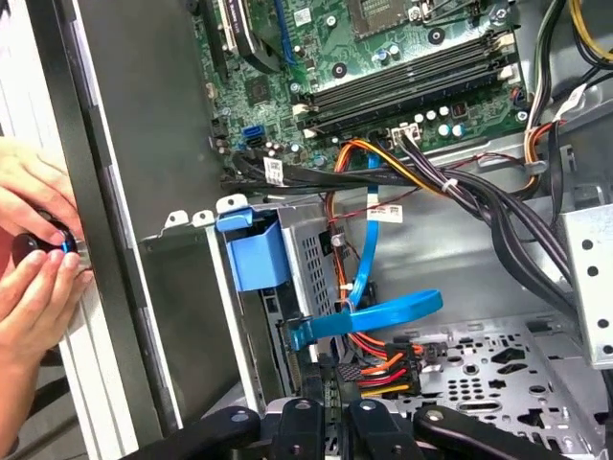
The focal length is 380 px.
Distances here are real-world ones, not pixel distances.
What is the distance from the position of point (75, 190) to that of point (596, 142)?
257mm

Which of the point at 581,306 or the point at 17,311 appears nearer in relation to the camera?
the point at 581,306

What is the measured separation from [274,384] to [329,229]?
108mm

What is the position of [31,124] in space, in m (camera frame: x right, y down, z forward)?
(-0.320, -0.129, 0.441)

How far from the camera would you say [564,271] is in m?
0.181

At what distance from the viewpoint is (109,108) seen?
0.202m

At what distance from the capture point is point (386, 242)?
324 millimetres

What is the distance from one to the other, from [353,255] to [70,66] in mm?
214

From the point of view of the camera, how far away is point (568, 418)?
0.591 feet

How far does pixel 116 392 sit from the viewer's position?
443 mm

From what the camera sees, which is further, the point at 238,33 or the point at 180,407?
the point at 238,33

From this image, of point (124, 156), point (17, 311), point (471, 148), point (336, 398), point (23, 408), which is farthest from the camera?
point (23, 408)

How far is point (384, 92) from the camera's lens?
0.289 m

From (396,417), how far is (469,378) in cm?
15.9

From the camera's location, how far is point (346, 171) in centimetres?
27.0

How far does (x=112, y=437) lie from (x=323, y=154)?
1.375ft

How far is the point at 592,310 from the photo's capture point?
0.460ft

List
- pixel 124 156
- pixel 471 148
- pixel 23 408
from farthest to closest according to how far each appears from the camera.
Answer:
1. pixel 23 408
2. pixel 471 148
3. pixel 124 156

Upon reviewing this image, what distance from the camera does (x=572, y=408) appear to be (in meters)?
0.185

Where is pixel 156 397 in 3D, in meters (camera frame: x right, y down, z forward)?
(-0.078, 0.086, 0.200)

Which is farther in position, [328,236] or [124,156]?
[328,236]

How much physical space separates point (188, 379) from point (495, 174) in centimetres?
26.3

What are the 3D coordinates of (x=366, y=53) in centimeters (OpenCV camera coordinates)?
(4.9, -14.1, 29.5)
